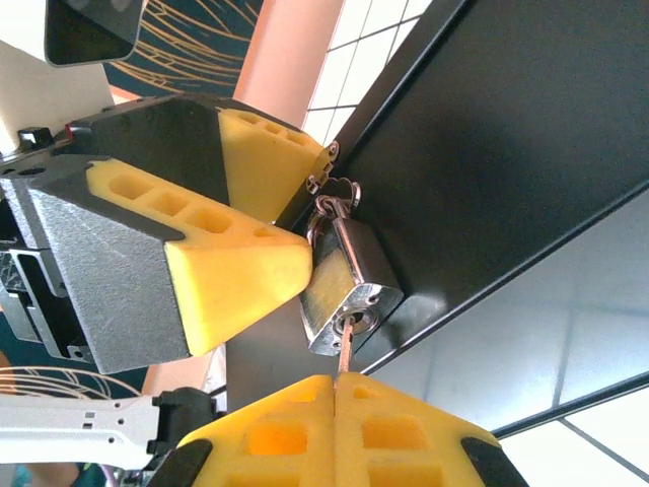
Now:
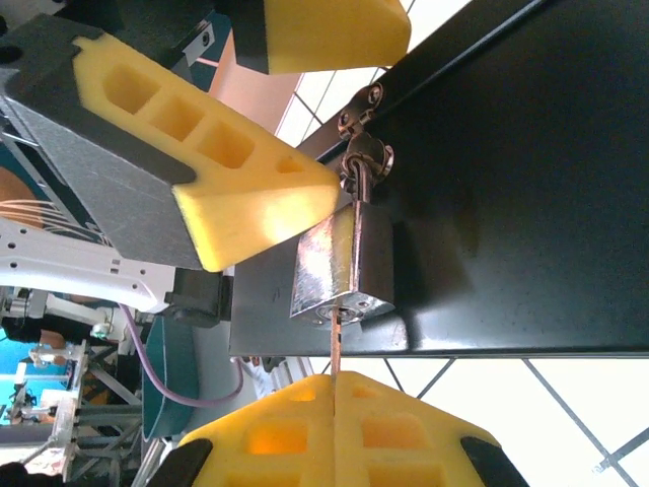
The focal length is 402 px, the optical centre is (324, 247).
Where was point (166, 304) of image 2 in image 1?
[150, 456]
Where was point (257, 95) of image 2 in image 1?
hidden
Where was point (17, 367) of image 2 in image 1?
out of view
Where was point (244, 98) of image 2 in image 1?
hidden
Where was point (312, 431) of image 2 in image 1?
on the gripper
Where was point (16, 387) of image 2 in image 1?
out of view
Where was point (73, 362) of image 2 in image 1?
out of view
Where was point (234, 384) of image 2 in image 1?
out of view
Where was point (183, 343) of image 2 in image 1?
out of view
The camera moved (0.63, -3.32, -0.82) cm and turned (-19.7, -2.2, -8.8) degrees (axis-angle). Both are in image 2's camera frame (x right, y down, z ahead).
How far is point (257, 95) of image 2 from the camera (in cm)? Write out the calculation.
Match in image 1: hidden, so can't triangulate
Depth by eye ≈ 69.4 cm
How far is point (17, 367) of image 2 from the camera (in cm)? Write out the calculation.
Match in image 1: out of view, so can't triangulate
Depth by eye ≈ 301.2 cm
